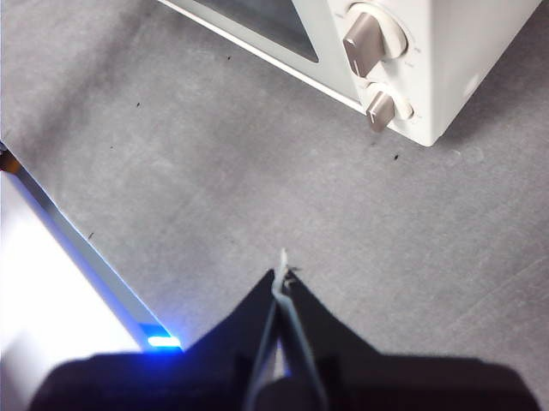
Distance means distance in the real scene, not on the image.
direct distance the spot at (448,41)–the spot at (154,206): 32 cm
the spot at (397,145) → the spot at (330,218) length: 9 cm
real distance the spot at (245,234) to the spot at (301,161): 9 cm
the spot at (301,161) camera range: 37 cm
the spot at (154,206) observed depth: 41 cm
